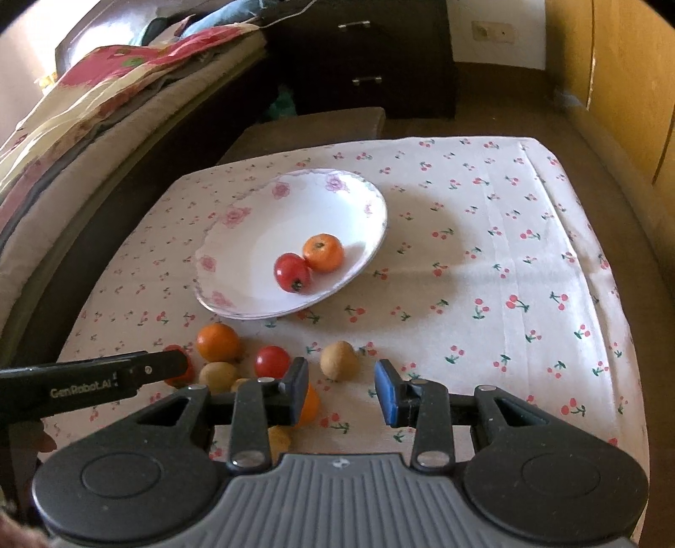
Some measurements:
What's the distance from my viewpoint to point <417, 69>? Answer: 77.8cm
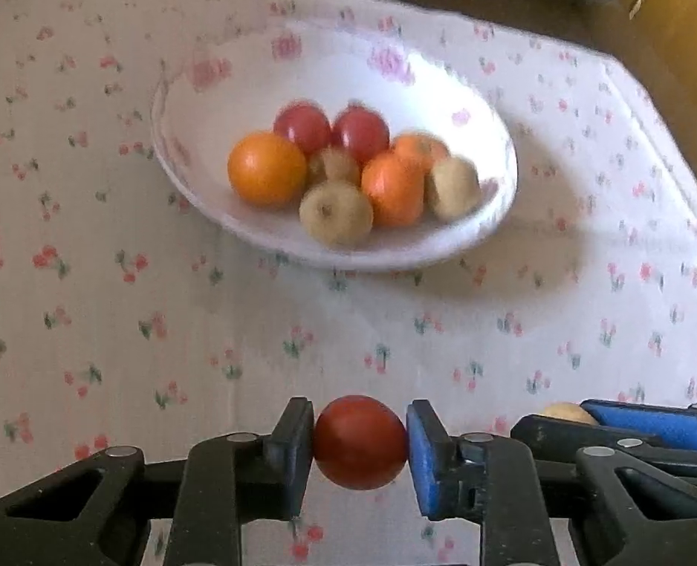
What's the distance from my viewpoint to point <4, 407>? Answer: 18.1cm
